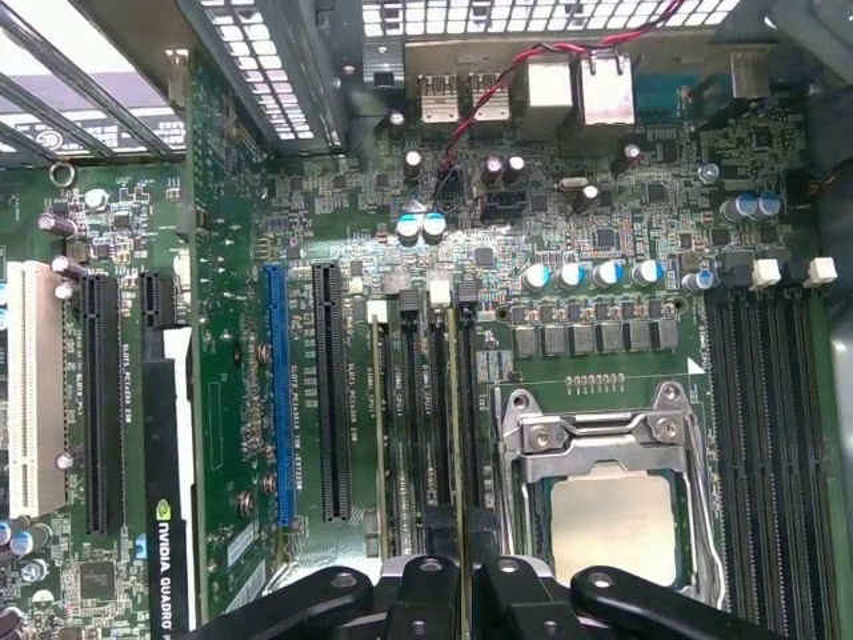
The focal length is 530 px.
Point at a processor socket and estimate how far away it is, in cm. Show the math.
Position in the image: (607, 512)
Edge pixels: (551, 523), (675, 523)
Size in pixels = 675 - 551 = 124 px
Physical size ≈ 4.4 cm
Distance from the camera = focal length · physical size / size in pixels = 530 · 4.4 / 124 = 18.8 cm
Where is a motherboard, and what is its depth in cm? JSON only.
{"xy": [600, 200], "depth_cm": 19.7}
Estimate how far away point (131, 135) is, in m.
0.175
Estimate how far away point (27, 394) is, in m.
0.173
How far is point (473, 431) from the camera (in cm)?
19.0
